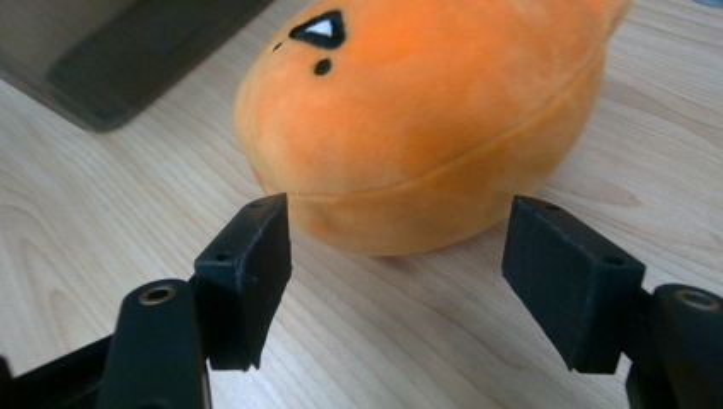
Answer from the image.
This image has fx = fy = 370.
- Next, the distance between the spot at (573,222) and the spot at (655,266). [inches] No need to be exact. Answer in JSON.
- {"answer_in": 4}
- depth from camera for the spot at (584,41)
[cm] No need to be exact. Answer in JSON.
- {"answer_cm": 13}
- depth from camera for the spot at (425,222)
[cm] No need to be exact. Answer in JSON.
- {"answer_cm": 13}
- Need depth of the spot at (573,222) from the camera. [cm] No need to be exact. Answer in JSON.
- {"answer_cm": 8}
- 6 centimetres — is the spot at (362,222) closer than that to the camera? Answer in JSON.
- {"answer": false}
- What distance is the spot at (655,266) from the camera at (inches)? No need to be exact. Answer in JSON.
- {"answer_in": 6}
